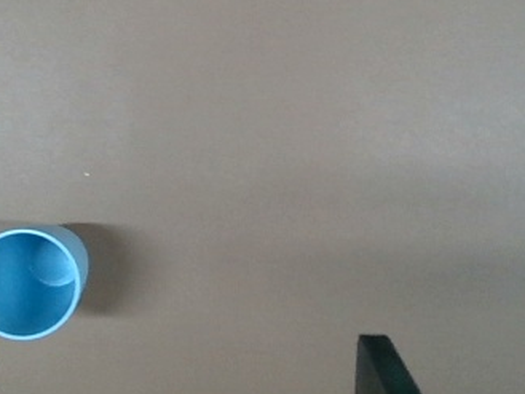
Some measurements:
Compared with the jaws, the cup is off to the left.
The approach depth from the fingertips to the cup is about 35.1 centimetres.
